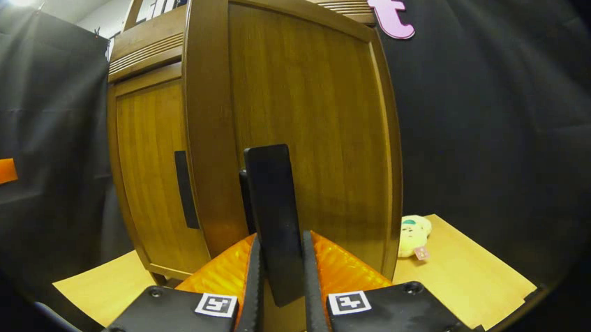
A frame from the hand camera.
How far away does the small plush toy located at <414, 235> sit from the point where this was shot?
0.600 meters
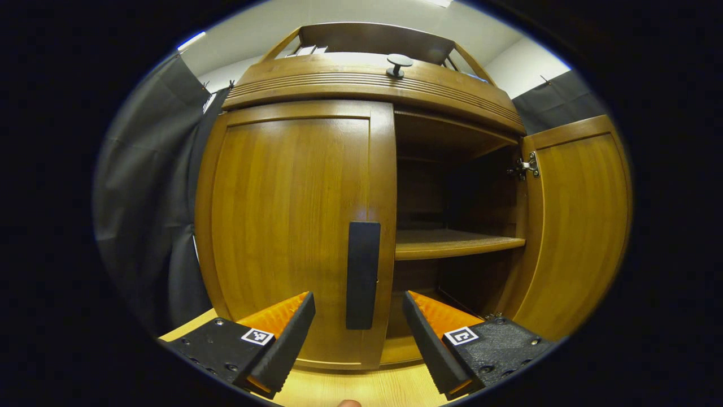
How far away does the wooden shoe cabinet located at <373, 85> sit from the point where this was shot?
0.201 meters
